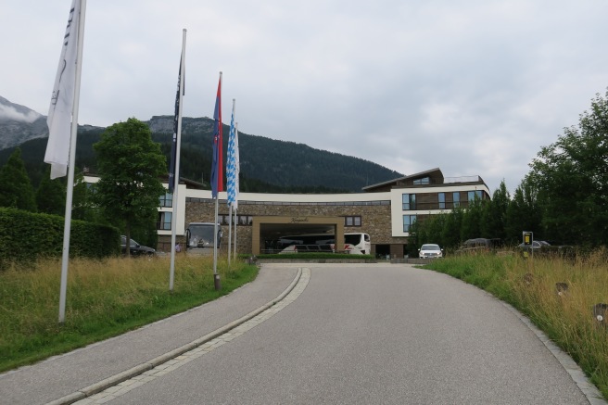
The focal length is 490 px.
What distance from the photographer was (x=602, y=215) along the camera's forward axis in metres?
19.9

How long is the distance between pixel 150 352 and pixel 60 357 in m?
1.23

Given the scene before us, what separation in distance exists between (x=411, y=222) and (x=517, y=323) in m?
57.4

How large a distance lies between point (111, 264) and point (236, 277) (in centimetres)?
443

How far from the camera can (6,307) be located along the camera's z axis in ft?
34.4

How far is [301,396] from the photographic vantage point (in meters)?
5.14

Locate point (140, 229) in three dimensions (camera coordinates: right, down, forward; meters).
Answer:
(-10.20, 1.68, 30.77)

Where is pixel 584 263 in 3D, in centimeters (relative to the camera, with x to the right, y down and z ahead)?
(795, 173, 1398)

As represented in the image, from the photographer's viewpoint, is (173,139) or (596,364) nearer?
(596,364)

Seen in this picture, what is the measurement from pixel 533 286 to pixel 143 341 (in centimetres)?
845

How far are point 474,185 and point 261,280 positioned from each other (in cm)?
5223

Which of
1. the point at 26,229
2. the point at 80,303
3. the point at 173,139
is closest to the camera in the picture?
the point at 80,303

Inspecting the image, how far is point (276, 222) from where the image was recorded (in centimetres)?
5534

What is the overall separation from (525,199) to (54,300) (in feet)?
113

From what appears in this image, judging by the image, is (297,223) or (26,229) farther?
(297,223)

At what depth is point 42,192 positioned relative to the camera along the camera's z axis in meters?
41.8

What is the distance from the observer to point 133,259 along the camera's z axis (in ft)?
59.8

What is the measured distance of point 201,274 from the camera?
1608cm

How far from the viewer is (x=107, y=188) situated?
2744 centimetres

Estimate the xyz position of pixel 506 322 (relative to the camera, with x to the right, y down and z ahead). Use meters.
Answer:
(3.85, 2.29, 9.38)

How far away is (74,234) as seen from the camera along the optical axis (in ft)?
67.5

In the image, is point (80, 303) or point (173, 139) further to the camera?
point (173, 139)

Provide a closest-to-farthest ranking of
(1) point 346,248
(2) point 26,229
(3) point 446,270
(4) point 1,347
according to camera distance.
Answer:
(4) point 1,347, (2) point 26,229, (3) point 446,270, (1) point 346,248
